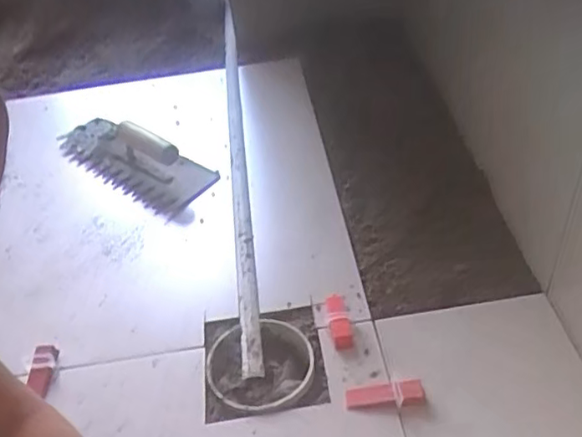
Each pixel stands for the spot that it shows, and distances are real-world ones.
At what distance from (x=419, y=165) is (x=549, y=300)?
0.340m

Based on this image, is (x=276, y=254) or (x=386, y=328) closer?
(x=386, y=328)

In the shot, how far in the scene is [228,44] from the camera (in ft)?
3.392

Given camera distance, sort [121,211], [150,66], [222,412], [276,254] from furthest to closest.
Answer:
[276,254] > [150,66] > [121,211] > [222,412]

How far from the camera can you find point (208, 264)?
2.354 feet

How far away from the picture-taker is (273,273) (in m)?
1.394

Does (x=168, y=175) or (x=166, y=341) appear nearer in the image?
(x=166, y=341)

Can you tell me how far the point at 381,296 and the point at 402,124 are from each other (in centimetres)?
23.1

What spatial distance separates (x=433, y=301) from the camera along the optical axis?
0.653 metres

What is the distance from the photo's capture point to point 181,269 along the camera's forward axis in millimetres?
724

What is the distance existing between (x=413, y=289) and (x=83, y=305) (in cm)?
38.0

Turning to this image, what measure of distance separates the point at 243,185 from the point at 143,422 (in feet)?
1.125

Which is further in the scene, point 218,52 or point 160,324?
point 218,52

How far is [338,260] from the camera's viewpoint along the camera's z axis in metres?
1.176

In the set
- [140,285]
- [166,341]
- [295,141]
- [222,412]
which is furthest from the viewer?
[295,141]

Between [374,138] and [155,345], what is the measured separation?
1.348ft

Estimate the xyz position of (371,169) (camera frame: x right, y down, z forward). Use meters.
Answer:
(0.126, -0.076, 0.937)

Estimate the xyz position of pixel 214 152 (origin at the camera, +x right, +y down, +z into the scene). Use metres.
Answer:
(-0.110, -0.094, 0.865)

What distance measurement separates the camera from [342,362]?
61.1cm

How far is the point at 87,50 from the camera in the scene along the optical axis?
126.6 cm

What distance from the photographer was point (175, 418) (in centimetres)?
58.1

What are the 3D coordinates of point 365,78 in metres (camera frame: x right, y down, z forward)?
(0.081, -0.153, 0.656)

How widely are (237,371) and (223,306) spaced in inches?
2.89
